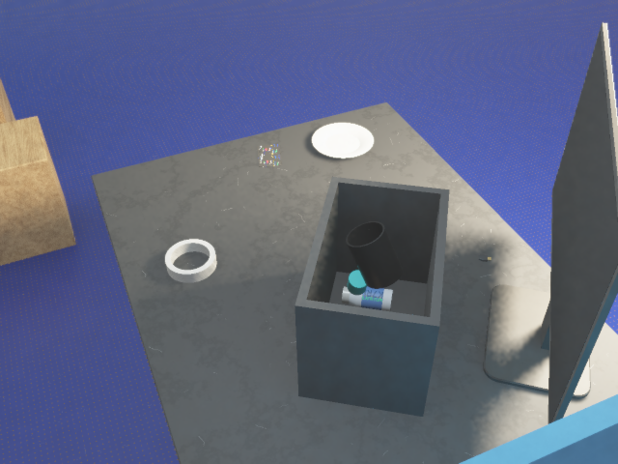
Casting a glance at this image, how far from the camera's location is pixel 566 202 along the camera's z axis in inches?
42.20

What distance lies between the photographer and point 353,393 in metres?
1.041

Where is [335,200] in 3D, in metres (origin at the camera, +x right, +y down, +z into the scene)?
(0.045, -0.053, 1.125)

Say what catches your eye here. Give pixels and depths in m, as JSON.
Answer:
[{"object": "card", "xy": [269, 156], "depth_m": 1.567}, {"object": "cylinder", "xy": [356, 283], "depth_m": 1.153}]

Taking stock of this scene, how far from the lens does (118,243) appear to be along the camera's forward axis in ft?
4.436

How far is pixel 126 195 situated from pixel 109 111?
5.752ft

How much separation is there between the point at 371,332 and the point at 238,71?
2621 mm

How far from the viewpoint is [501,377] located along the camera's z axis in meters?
1.086

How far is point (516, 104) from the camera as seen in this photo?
306.7cm

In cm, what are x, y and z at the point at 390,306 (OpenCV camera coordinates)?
(14.5, 13.3, 118.3)

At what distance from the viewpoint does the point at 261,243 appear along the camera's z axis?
134.7 cm

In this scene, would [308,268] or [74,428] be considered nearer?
[308,268]

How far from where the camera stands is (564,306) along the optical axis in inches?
36.51

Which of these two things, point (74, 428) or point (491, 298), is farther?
point (74, 428)

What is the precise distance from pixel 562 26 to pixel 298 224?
9.507ft

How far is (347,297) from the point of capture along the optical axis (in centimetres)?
119.0

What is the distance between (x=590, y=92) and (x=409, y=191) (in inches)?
12.49

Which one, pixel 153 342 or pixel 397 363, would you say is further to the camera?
pixel 153 342
